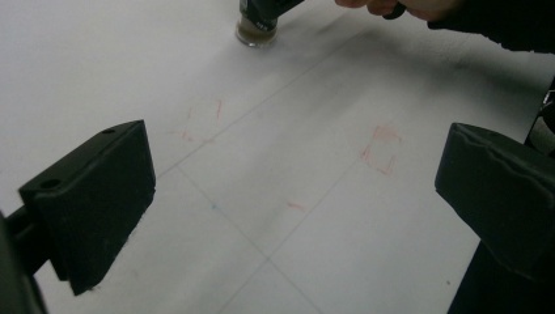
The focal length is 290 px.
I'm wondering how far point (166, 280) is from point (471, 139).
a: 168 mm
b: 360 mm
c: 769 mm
a
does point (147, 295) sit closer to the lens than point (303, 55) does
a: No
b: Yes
b
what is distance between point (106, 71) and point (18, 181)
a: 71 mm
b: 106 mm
b
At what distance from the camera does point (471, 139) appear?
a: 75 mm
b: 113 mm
a
